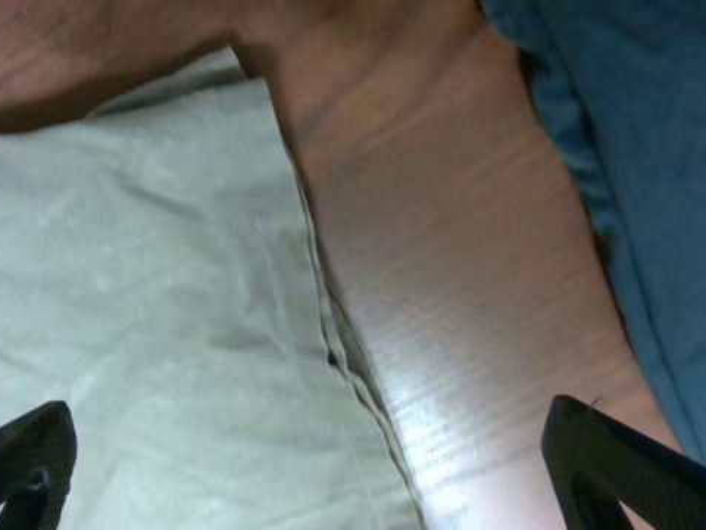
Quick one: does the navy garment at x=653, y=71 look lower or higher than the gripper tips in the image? higher
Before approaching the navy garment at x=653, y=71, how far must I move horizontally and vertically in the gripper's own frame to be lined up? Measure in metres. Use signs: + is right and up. 0.126, 0.063
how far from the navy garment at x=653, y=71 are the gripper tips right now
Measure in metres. 0.182
